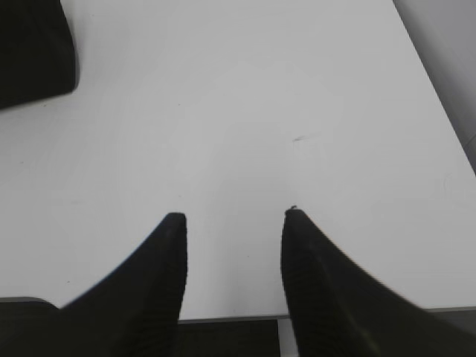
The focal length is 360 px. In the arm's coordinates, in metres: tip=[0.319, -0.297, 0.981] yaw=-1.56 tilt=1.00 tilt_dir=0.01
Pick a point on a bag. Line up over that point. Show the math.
Bag: at (33, 44)
Where the gripper would land: (233, 335)
Offset right in the picture: about -0.189 m
Offset up in the picture: about 0.252 m
Picture right, in the arm's axes = (cos(yaw), sin(yaw)) = (cos(-1.56), sin(-1.56)) = (0.011, -1.000)
Picture up, in the arm's axes = (-sin(yaw), cos(yaw)) = (1.000, 0.011)
Move = offset right * picture right + offset up * picture up = -0.189 * (0.011, -1.000) + 0.252 * (1.000, 0.011) = (0.250, 0.192) m
Goal = tip + move = (0.319, -0.297) + (0.250, 0.192) = (0.569, -0.105) m
Length of the move = sqrt(0.250^2 + 0.192^2) = 0.315 m
Already lined up (within 0.02 m)? 0.315 >= 0.02, so no
